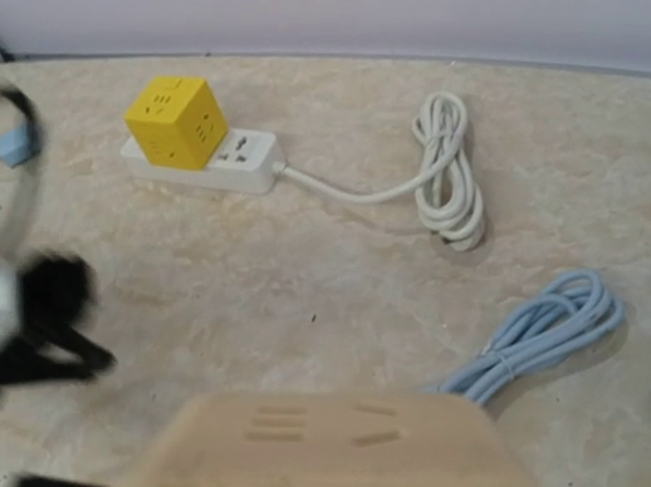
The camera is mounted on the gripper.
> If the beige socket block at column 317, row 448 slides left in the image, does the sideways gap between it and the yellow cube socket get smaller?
yes
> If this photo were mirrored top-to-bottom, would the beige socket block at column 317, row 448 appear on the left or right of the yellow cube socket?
right
